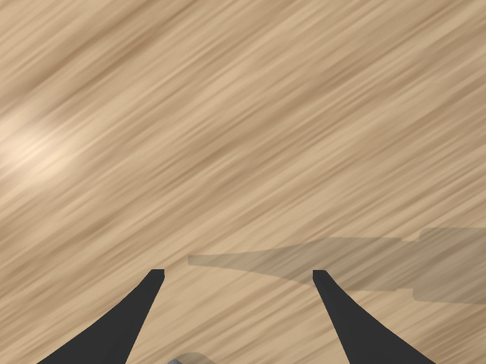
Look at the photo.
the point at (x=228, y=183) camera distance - 127 mm.
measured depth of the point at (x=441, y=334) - 140 mm.
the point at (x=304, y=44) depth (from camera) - 118 mm.
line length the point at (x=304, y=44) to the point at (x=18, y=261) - 160 mm.
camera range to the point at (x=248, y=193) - 128 mm.
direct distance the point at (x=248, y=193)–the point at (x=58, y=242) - 90 mm.
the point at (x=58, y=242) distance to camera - 132 mm.
